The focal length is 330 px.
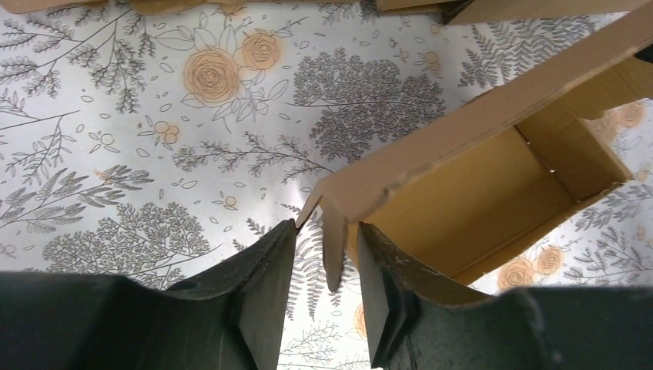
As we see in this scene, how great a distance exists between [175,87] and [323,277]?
7.24 inches

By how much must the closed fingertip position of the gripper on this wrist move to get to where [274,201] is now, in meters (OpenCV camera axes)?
(-0.040, -0.009, 0.111)

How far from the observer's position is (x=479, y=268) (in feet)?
0.850

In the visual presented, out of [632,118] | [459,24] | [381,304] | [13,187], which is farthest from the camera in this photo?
[632,118]

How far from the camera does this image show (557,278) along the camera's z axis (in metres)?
0.332

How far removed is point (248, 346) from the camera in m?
0.073

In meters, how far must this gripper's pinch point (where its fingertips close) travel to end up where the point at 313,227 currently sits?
0.121

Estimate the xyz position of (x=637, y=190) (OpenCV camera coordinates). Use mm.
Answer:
(326, 2, 346)

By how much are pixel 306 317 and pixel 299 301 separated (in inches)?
0.58

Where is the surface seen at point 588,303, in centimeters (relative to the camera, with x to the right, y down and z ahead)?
(2.5, 1.1, 3.2)

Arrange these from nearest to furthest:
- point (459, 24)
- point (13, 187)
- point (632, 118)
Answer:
1. point (13, 187)
2. point (459, 24)
3. point (632, 118)

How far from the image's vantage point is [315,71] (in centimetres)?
25.8

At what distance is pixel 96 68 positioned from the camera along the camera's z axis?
22.4cm

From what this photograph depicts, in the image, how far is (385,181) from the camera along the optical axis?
0.396 ft

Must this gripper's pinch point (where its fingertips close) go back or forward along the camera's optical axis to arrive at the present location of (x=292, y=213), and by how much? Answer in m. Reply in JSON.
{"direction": "forward", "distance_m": 0.115}

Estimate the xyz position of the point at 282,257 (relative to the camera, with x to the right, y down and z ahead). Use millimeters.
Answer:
(-17, 26, 125)

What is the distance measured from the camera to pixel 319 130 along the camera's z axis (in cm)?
26.3

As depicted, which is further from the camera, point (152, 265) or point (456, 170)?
point (456, 170)

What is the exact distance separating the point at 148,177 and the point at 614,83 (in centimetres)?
30.1

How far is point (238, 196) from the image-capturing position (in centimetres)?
25.4

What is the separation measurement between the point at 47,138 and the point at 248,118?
134mm

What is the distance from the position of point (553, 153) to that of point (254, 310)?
0.288 metres

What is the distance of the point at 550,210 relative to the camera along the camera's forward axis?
27.9 cm

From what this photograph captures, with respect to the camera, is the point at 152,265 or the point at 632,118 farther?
the point at 632,118

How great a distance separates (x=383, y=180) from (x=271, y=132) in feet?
0.502

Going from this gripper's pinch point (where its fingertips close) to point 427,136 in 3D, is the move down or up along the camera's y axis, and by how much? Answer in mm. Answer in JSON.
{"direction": "up", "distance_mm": 39}

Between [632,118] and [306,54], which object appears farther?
[632,118]
